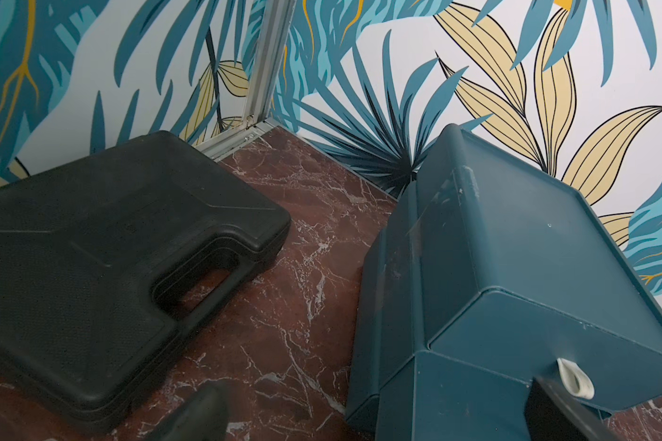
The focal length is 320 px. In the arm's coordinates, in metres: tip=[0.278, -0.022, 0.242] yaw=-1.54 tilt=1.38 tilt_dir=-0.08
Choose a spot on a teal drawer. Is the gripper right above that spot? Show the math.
Teal drawer: at (513, 246)
Going straight down, the gripper lands: below the picture
Gap right in the picture ~ 0.110 m
Gap up in the picture ~ 0.115 m
Picture right, in the arm's axes = (cos(yaw), sin(yaw)) = (cos(-1.54), sin(-1.54)) = (0.031, -1.000)
Picture up, in the arm's axes = (-sin(yaw), cos(yaw)) = (1.000, 0.031)
Move = gap right * picture right + gap up * picture up = 0.110 * (0.031, -1.000) + 0.115 * (1.000, 0.031) = (0.118, -0.106) m
Target = tip + move = (0.278, -0.022) + (0.118, -0.106) = (0.396, -0.128) m
Length of the move = sqrt(0.118**2 + (-0.106)**2) = 0.159 m
Lined up (within 0.02 m)? 0.159 >= 0.02, so no
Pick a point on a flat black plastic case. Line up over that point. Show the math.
Flat black plastic case: at (86, 265)
Going straight down, the gripper lands: below the picture
Gap right in the picture ~ -0.154 m
Gap up in the picture ~ 0.121 m
Picture right, in the arm's axes = (cos(yaw), sin(yaw)) = (cos(-1.54), sin(-1.54)) = (0.031, -1.000)
Picture up, in the arm's axes = (-sin(yaw), cos(yaw)) = (1.000, 0.031)
Move = gap right * picture right + gap up * picture up = -0.154 * (0.031, -1.000) + 0.121 * (1.000, 0.031) = (0.116, 0.158) m
Target = tip + move = (0.278, -0.022) + (0.116, 0.158) = (0.394, 0.136) m
Length of the move = sqrt(0.116**2 + 0.158**2) = 0.196 m
Lined up already (within 0.02 m)? 0.196 >= 0.02, so no
